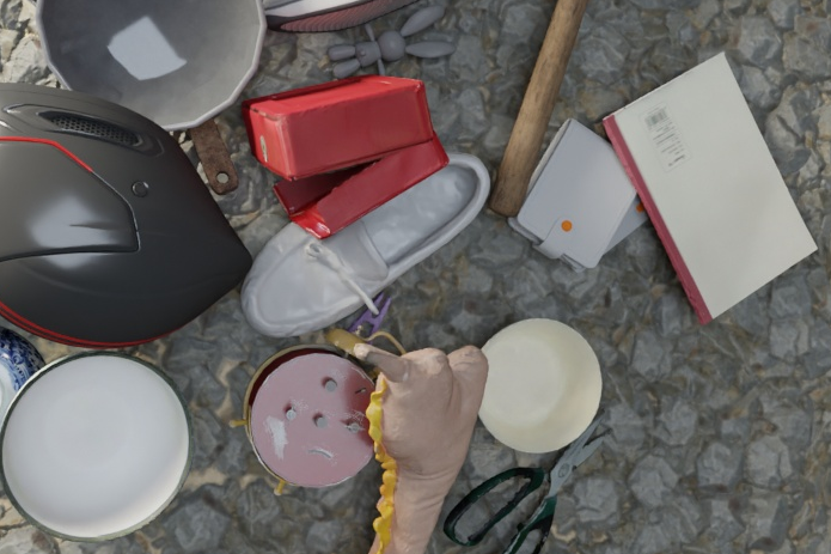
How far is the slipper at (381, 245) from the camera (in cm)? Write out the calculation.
Opposite edges: (241, 307), (489, 183)
Physical span across the line of sight ≈ 24.0 cm
Apparent span = √((489 - 241)² + (307 - 183)²) = 277 px
Focal length ≈ 1100 px
Distance = focal length × physical span / apparent span = 1100 × 24.0 / 277 = 95.3 cm
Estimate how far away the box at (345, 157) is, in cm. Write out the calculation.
Opposite edges: (254, 157), (427, 96)
Physical span across the line of sight ≈ 14.8 cm
Apparent span = √((427 - 254)² + (157 - 96)²) = 183 px
Distance = focal length × physical span / apparent span = 1100 × 14.8 / 183 = 89.0 cm
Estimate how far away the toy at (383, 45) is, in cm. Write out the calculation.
Opposite edges: (333, 75), (452, 44)
Physical span across the line of sight ≈ 10.9 cm
Apparent span = √((452 - 333)² + (75 - 44)²) = 123 px
Distance = focal length × physical span / apparent span = 1100 × 10.9 / 123 = 97.5 cm
